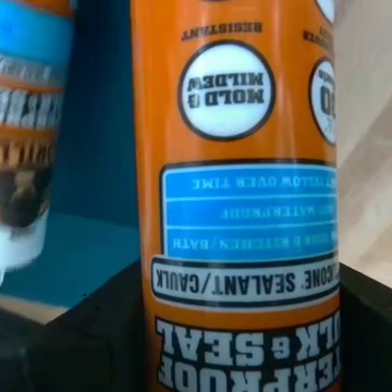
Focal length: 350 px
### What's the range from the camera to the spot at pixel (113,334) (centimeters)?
Roughly 6.0 cm.

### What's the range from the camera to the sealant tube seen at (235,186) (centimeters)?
Roughly 6.1 cm.

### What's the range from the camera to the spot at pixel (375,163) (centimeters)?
Roughly 20.1 cm.

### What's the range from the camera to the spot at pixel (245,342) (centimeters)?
Roughly 6.0 cm.

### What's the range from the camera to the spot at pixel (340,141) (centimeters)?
Roughly 19.8 cm.

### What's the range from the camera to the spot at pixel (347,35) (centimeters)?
Roughly 17.3 cm.

